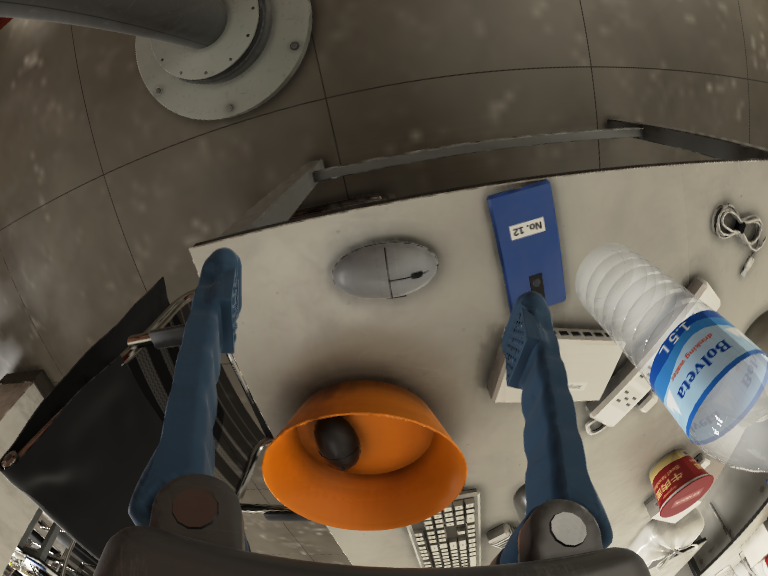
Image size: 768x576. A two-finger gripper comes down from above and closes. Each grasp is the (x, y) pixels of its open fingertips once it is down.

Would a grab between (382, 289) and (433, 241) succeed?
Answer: No

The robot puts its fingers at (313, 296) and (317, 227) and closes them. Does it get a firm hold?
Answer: No

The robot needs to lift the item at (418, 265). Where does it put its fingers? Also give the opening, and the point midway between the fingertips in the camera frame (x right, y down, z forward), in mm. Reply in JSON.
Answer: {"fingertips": [[352, 242], [419, 291]], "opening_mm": 90, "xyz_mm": [3, -21, 405]}

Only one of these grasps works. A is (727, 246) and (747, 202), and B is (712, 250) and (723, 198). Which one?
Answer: A

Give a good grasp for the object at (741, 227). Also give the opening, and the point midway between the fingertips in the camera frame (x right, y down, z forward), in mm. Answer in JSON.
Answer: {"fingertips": [[731, 242], [742, 209]], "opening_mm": 52, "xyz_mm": [503, -88, 386]}

